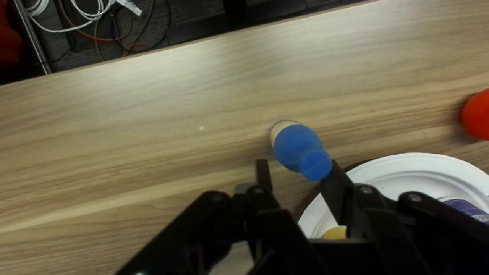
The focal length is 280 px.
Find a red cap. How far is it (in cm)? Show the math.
Position in the image: (476, 108)
Opposite edges: (475, 95), (475, 136)
Size in pixels = 136 - 95 = 41 px
Physical size ≈ 3.5 cm
Depth = focal length · physical size / size in pixels = 280 · 3.5 / 41 = 23.9 cm
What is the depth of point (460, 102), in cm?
25.3
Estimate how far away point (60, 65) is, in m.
1.30
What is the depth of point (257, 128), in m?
0.25
